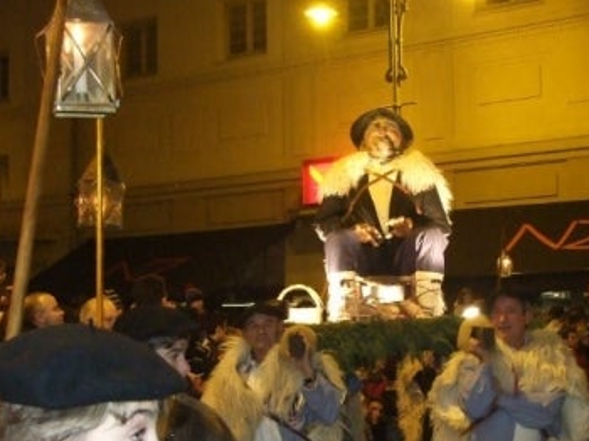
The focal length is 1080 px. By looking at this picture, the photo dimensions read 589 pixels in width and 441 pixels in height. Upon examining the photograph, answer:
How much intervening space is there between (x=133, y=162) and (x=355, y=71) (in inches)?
235

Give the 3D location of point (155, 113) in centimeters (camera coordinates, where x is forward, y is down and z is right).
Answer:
(2399, -231, -301)

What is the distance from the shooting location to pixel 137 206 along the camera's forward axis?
24121 millimetres

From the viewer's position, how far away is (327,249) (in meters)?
7.70

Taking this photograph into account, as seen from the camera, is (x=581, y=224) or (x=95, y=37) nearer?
(x=95, y=37)

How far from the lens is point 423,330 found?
666 centimetres

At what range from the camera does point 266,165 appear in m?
22.2

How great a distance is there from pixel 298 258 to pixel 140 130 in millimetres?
5154

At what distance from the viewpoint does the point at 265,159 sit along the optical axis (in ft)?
73.2

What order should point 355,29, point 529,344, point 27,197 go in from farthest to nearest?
point 355,29
point 529,344
point 27,197

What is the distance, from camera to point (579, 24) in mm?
18880

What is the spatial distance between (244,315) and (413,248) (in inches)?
55.8

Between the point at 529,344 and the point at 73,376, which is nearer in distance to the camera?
the point at 73,376

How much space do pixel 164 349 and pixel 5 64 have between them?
77.0ft

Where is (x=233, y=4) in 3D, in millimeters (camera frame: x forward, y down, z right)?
(23251, -4532, -1273)

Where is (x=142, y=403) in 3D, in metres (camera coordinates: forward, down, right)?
(1.99, 0.34, -0.28)

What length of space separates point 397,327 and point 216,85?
16856mm

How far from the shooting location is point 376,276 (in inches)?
298

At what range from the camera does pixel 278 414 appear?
20.2 ft

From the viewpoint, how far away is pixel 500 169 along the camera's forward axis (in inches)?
766

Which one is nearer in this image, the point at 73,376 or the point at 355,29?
the point at 73,376

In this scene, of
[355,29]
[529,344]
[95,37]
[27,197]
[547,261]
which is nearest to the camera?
[27,197]

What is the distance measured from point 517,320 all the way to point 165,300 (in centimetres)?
355
